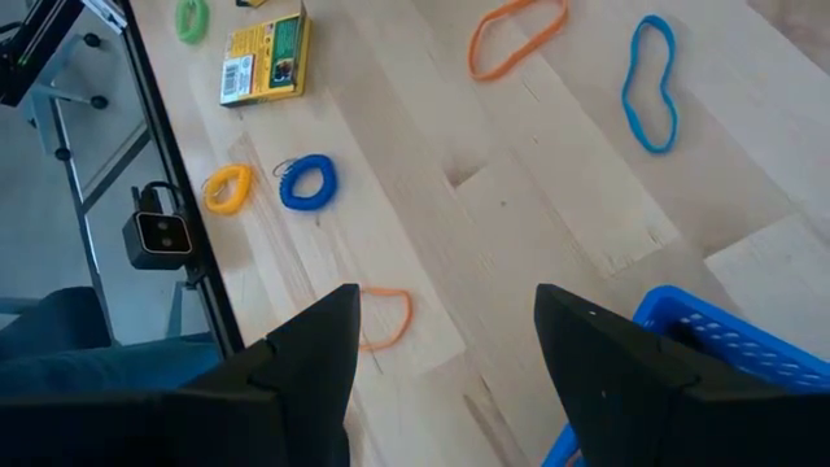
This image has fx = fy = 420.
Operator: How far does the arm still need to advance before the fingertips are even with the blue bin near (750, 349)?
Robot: 5.5 cm
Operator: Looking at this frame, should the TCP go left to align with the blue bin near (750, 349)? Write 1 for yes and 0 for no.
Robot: 0
